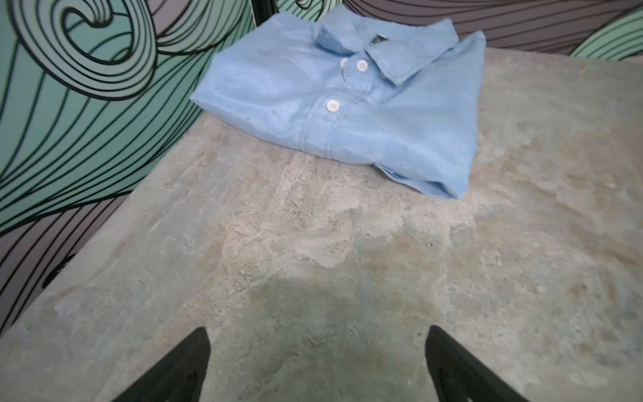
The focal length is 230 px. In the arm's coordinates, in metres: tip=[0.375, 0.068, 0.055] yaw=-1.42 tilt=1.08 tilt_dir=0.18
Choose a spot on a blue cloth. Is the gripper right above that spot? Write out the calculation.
Blue cloth: at (391, 115)
Where the gripper would land: (319, 348)
Error right in the image ≈ 0.067 m
Error up in the image ≈ 0.162 m
Image right, in the arm's axes = (cos(yaw), sin(yaw)) = (cos(-1.42), sin(-1.42)) = (0.150, -0.989)
Image up, in the arm's axes = (-sin(yaw), cos(yaw)) = (0.989, 0.150)
Move = error right × image right + error up × image up = 0.067 × (0.150, -0.989) + 0.162 × (0.989, 0.150) = (0.170, -0.042) m
Target = tip + move = (0.375, 0.068) + (0.170, -0.042) = (0.545, 0.026) m
Distance to move = √(0.170² + (-0.042)²) = 0.175 m
Lined up (within 0.02 m)? 0.175 ≥ 0.02, so no
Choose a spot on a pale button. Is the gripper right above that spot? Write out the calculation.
Pale button: at (333, 105)
Where the gripper would land: (319, 348)
Error right in the image ≈ 0.016 m
Error up in the image ≈ 0.166 m
Image right, in the arm's axes = (cos(yaw), sin(yaw)) = (cos(-1.42), sin(-1.42)) = (0.150, -0.989)
Image up, in the arm's axes = (-sin(yaw), cos(yaw)) = (0.989, 0.150)
Move = error right × image right + error up × image up = 0.016 × (0.150, -0.989) + 0.166 × (0.989, 0.150) = (0.167, 0.009) m
Target = tip + move = (0.375, 0.068) + (0.167, 0.009) = (0.542, 0.077) m
Distance to move = √(0.167² + 0.009²) = 0.167 m
Lined up (within 0.02 m)? 0.167 ≥ 0.02, so no
